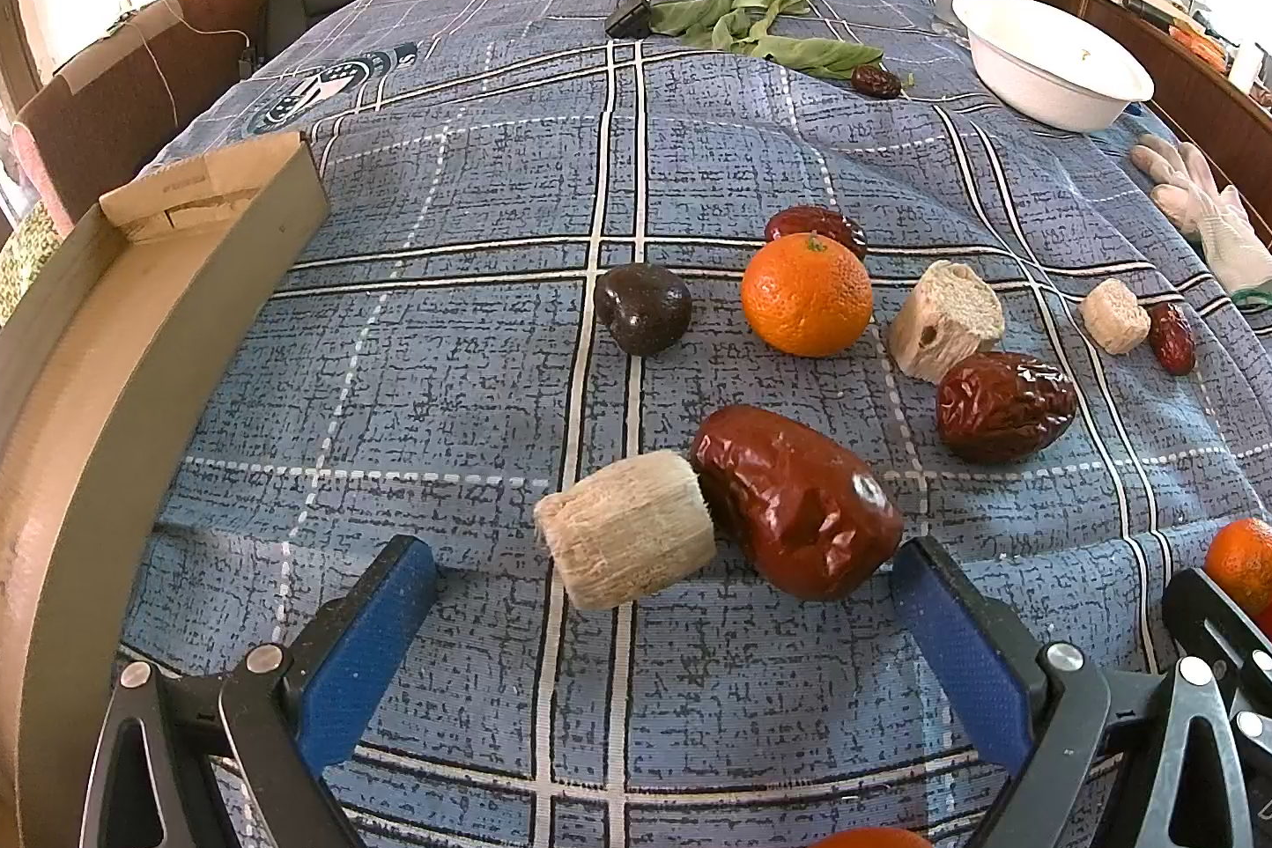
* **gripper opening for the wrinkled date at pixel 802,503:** 3 cm
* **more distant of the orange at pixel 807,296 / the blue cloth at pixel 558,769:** The orange
